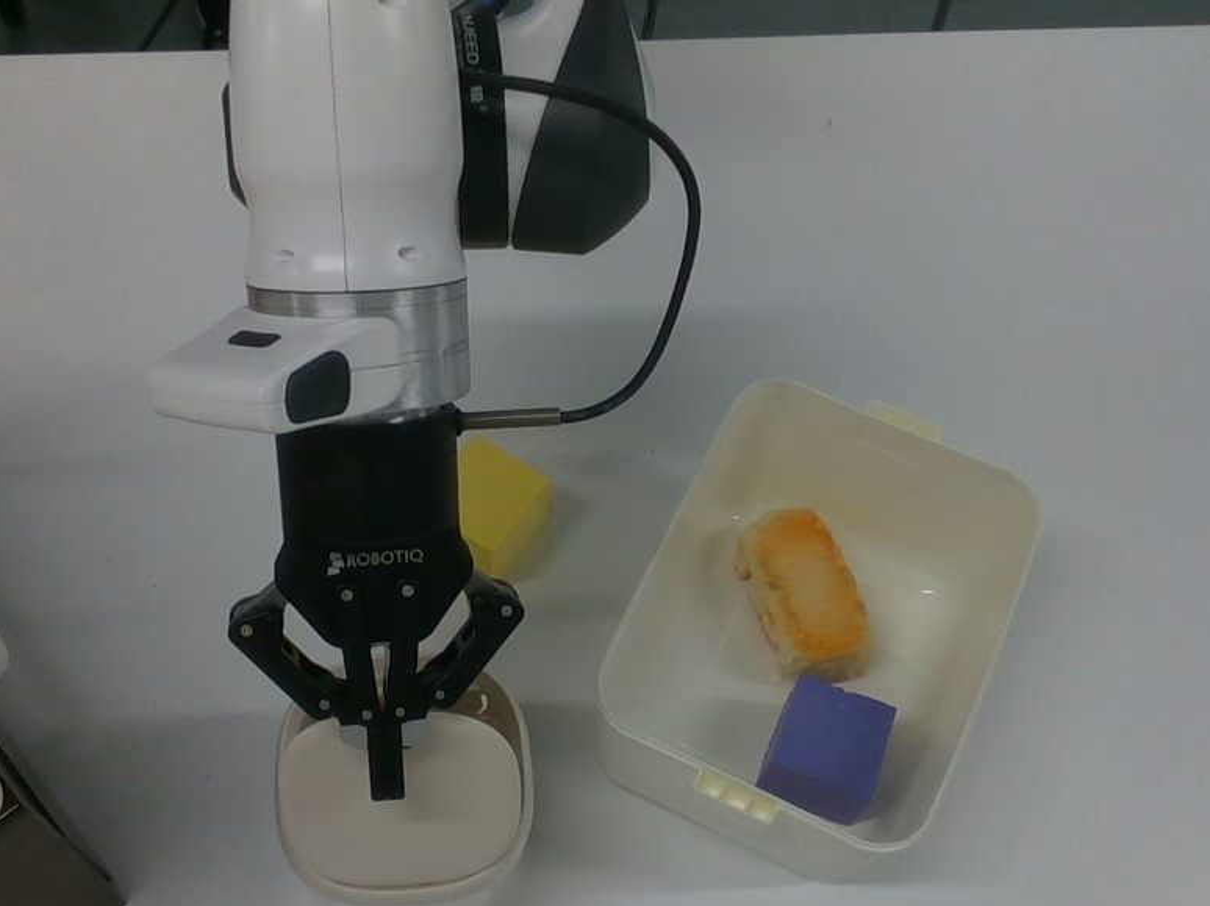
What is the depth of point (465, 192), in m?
0.59
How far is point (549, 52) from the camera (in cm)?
58.4
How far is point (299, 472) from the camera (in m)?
0.56
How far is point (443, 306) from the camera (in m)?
0.54
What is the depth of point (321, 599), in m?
0.58
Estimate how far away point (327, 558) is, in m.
0.58
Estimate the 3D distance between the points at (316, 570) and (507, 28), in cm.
24.4
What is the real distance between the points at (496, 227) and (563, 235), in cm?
3.1
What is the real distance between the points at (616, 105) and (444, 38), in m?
0.10
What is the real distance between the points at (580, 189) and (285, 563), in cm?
20.2
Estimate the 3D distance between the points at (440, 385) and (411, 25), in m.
0.13
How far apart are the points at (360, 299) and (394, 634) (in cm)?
14.7
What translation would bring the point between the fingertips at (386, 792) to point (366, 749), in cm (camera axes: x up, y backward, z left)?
2.2, 1.5, 0.7
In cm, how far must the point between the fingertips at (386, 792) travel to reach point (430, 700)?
5.4
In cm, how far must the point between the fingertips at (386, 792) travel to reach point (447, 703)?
5.5
